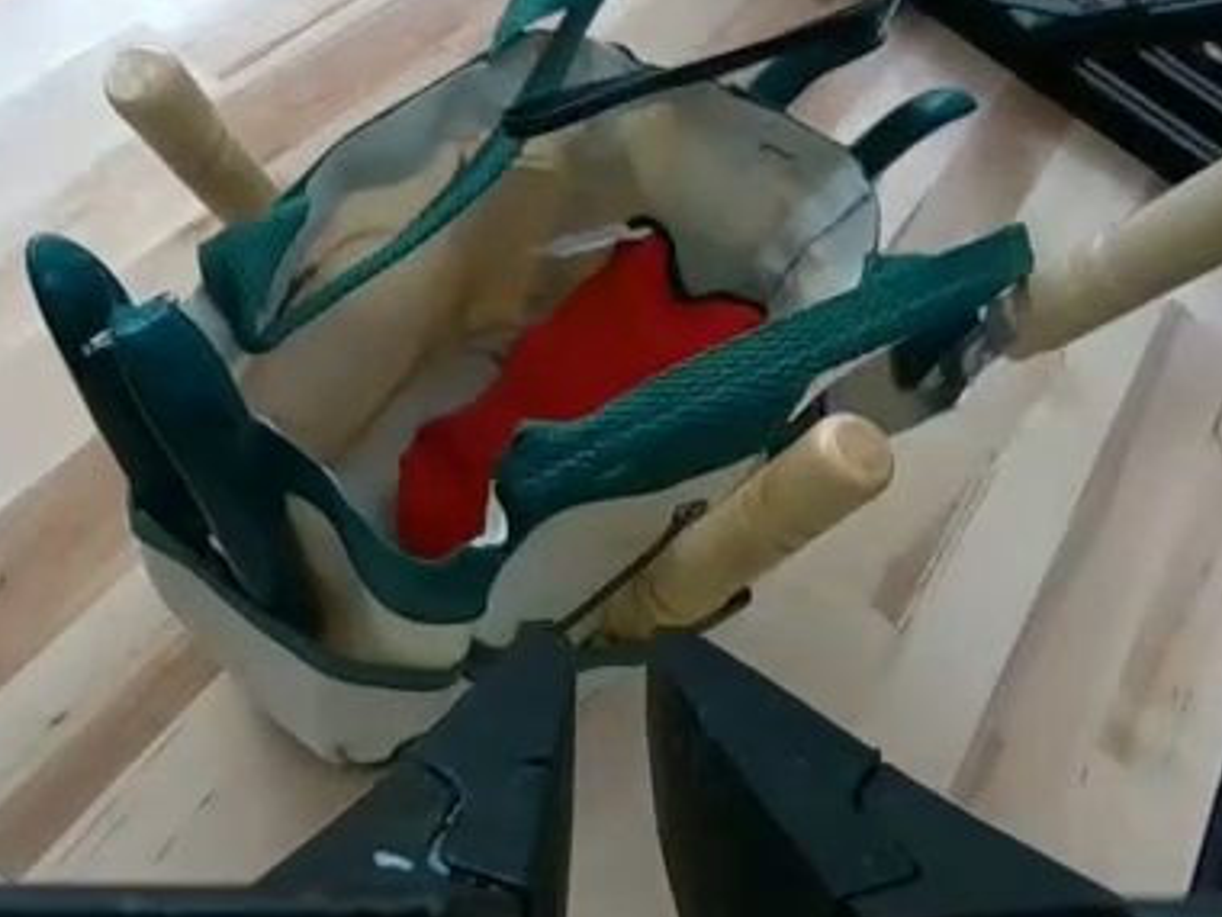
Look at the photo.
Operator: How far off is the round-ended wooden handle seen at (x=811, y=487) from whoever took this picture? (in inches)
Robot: Approximately 8in.
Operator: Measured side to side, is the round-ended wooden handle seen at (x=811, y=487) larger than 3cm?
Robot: No.
